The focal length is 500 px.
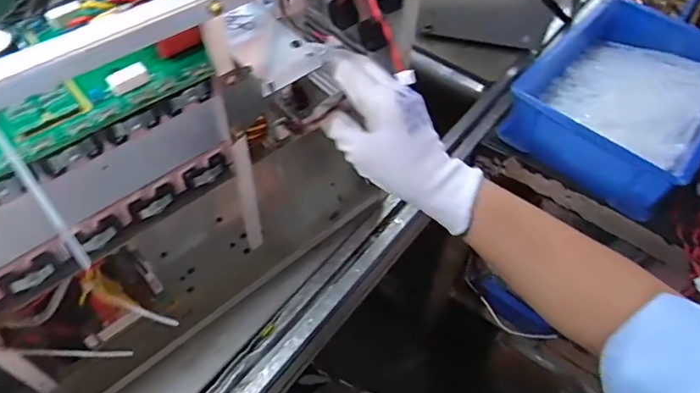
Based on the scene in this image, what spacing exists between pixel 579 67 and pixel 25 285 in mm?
677

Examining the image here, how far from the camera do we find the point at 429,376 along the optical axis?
48.53 inches

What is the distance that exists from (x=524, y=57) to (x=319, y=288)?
0.508 meters

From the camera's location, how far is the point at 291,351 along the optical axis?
479 mm

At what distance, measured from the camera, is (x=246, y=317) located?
1.639ft

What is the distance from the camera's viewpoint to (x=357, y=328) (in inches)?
48.97

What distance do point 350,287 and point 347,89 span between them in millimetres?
232

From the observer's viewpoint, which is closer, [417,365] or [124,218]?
[124,218]

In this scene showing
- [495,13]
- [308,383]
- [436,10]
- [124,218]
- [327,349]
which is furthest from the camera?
[327,349]

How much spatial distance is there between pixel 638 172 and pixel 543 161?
0.347 ft

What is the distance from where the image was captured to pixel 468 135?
70.6cm

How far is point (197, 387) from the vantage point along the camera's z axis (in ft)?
1.500

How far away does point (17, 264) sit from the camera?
1.096 feet

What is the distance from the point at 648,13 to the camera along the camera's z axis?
708mm

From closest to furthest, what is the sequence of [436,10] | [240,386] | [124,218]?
[124,218] < [240,386] < [436,10]

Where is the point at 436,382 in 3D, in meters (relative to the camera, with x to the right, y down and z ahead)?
(0.213, 0.456, 1.228)

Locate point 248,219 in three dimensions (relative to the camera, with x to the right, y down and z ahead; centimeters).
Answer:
(-10.0, 2.3, 49.1)

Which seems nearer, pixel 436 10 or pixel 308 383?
pixel 308 383

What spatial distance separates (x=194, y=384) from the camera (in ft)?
1.505

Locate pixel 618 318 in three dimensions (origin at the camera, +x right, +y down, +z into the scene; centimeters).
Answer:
(20.6, 9.4, 38.3)

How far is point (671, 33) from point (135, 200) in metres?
0.729

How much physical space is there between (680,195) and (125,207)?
0.629 meters
